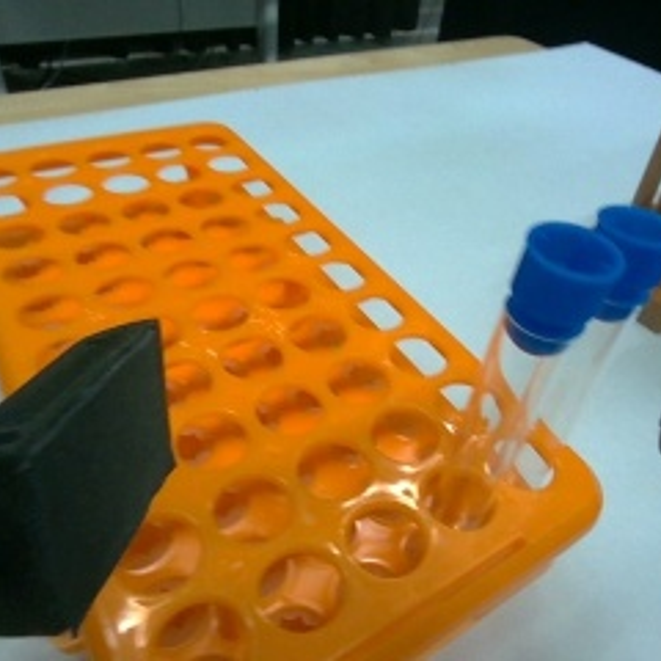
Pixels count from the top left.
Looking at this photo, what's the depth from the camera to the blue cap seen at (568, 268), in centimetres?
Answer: Depth: 10cm.
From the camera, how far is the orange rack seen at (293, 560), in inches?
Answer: Its depth is about 5in.
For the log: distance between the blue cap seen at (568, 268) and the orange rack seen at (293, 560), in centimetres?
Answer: Just about 9cm.
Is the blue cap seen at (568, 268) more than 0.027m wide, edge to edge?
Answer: No
